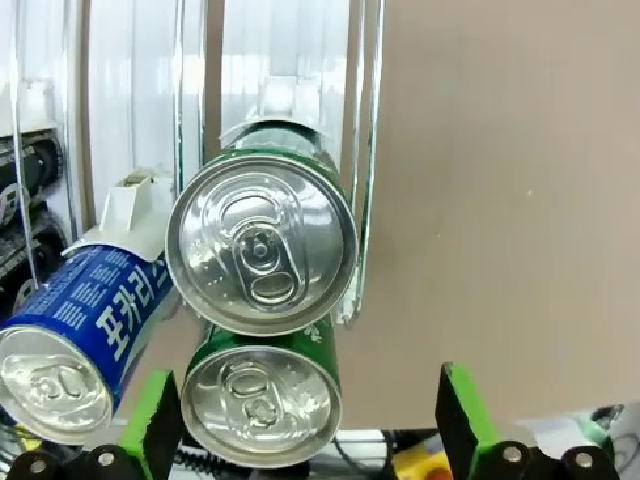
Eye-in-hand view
**Question:** Looking at this photo, what's the depth of point 323,383? Give it in mm.
**Answer:** Approx. 140 mm.

**Question:** Looking at this photo, what's the depth of point 609,442? Give it in mm.
**Answer:** Approx. 532 mm.

**Question:** Looking at this photo, what's the depth of point 194,466? Give it in mm.
**Answer:** Approx. 480 mm.

**Question:** Looking at this photo, what's the depth of point 212,52? Give it in mm.
**Answer:** Approx. 231 mm.

